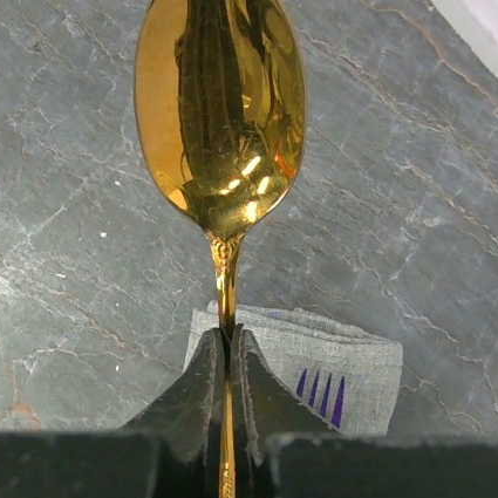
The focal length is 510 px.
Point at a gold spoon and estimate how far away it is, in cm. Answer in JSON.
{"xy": [218, 70], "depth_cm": 11.6}
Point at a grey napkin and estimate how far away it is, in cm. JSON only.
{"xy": [322, 352], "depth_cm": 23.9}
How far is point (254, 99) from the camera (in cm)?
11.9
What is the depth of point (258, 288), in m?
0.245
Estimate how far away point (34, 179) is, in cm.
24.0
